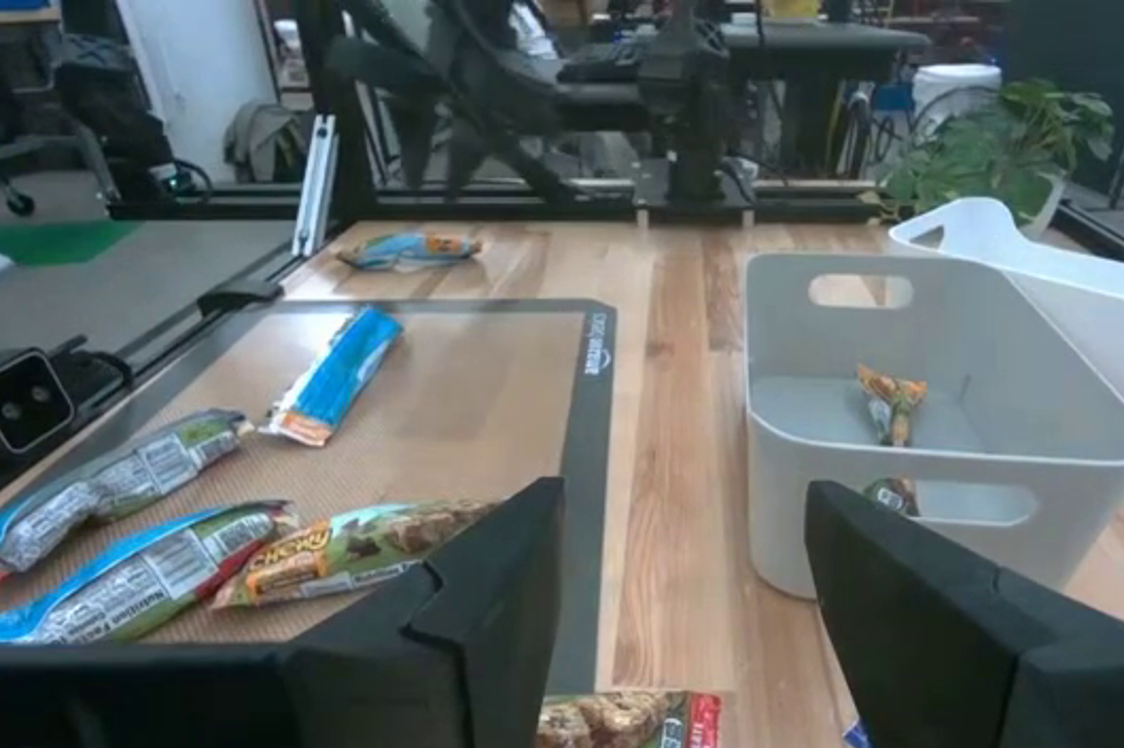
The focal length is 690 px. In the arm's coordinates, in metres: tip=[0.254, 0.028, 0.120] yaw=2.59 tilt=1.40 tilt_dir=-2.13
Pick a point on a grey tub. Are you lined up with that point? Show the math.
Grey tub: pixel (940, 414)
Going straight down, the gripper lands: below the image
Gap right in the image ≈ 0.176 m
Gap up in the image ≈ 0.248 m
Image right, in the arm's axes = (cos(yaw), sin(yaw)) = (cos(2.59), sin(2.59)) = (-0.852, 0.524)
Image up, in the arm's axes = (-sin(yaw), cos(yaw)) = (-0.524, -0.852)
Move = gap right * image right + gap up * image up = 0.176 * (-0.852, 0.524) + 0.248 * (-0.524, -0.852) = (-0.280, -0.119) m
Target = tip + move = (0.254, 0.028) + (-0.280, -0.119) = (-0.026, -0.091) m
Distance to move = sqrt((-0.280)^2 + (-0.119)^2) = 0.304 m
Lined up (within 0.02 m)? 0.304 >= 0.02, so no
